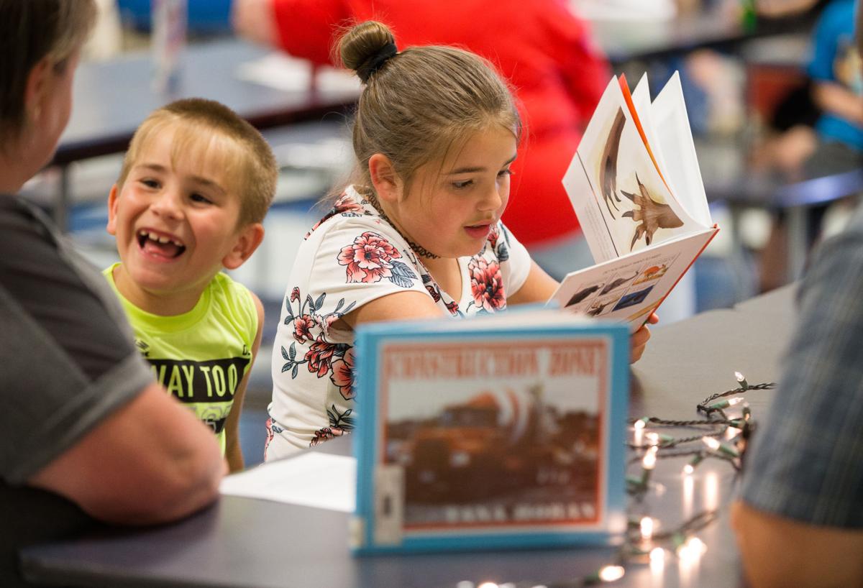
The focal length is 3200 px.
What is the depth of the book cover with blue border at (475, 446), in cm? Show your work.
Opposite edges: (354, 430), (627, 430)
Actual span: about 25.4 cm
Span in the image = 627 - 354 = 273 px
Depth = focal length * actual span / span in the image = 3200 * 25.4 / 273 = 297.7 cm
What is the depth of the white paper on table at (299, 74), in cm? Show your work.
Opposite edges: (243, 62), (356, 92)
Actual span: about 26.2 cm
Span in the image = sqrt((356 - 243)^2 + (92 - 62)^2) = 117 px
Depth = focal length * actual span / span in the image = 3200 * 26.2 / 117 = 716.6 cm
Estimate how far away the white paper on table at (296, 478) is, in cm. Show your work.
Opposite edges: (226, 477), (355, 496)
Actual span: about 12.9 cm
Span in the image = sqrt((355 - 226)^2 + (496 - 477)^2) = 130 px
Depth = focal length * actual span / span in the image = 3200 * 12.9 / 130 = 317.5 cm
